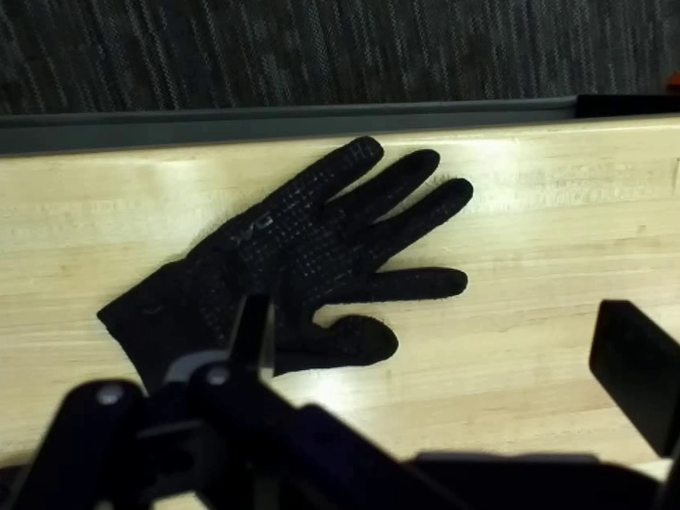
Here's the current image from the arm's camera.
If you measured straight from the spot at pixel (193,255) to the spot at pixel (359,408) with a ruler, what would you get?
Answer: 0.158 meters
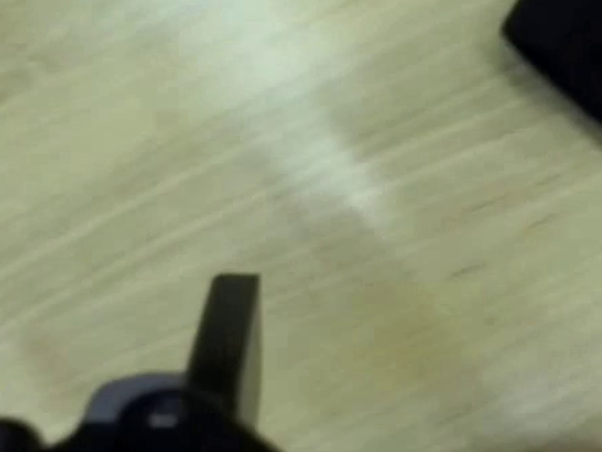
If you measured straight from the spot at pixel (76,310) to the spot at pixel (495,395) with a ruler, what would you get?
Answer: 0.106 meters
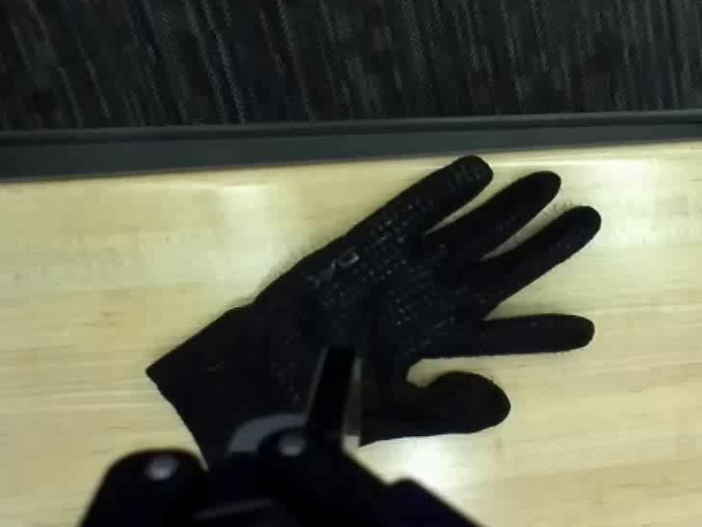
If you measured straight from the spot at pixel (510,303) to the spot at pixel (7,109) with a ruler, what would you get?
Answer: 1.005 meters
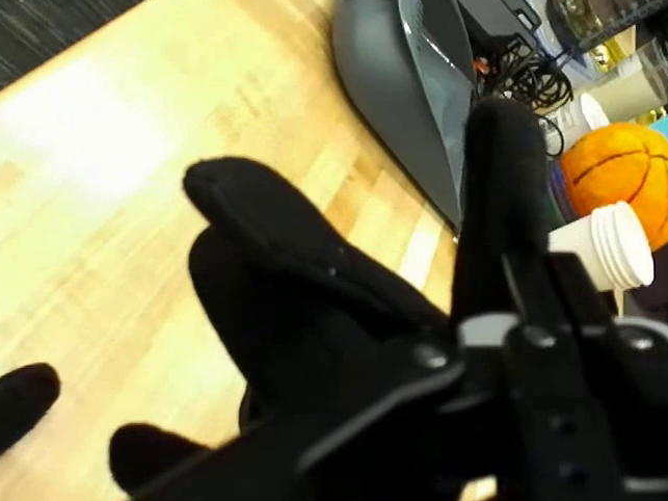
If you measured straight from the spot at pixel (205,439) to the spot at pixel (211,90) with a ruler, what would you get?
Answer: 0.221 meters
